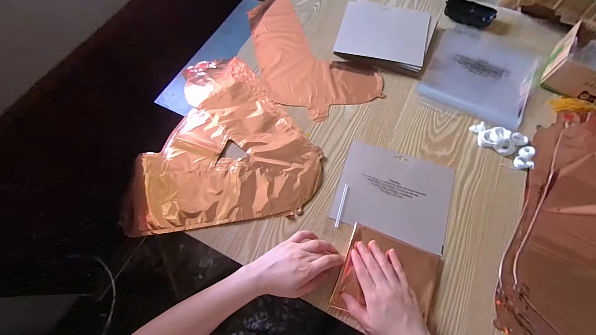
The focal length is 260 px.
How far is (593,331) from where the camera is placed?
386 millimetres

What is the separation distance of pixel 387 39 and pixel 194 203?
0.544 m

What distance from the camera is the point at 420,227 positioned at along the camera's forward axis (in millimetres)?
453

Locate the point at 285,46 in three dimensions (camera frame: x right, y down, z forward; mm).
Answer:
(-29, -293, 643)

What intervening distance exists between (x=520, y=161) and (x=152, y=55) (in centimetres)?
104.6

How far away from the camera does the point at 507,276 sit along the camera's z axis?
0.413 m

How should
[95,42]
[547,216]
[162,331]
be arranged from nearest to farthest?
[162,331] → [547,216] → [95,42]

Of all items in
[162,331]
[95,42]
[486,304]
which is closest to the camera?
[162,331]

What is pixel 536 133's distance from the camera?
50.7cm

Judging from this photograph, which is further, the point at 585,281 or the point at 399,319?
the point at 585,281

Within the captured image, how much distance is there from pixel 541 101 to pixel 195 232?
0.725 meters

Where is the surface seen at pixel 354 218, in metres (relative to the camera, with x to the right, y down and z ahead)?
(0.097, 0.088, 0.458)

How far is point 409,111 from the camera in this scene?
0.547 metres

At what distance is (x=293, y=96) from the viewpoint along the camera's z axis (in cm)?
57.4

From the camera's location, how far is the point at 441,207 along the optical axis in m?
0.464

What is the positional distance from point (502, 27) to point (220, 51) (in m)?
0.705

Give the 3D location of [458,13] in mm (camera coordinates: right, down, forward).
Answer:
(387, -371, 639)

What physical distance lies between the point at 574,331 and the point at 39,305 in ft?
2.695

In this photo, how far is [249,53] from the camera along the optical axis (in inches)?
25.22

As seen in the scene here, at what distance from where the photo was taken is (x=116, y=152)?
0.867 m

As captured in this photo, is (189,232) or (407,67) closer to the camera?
(189,232)

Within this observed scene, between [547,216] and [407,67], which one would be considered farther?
[407,67]

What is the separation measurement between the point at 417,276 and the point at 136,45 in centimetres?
97.7
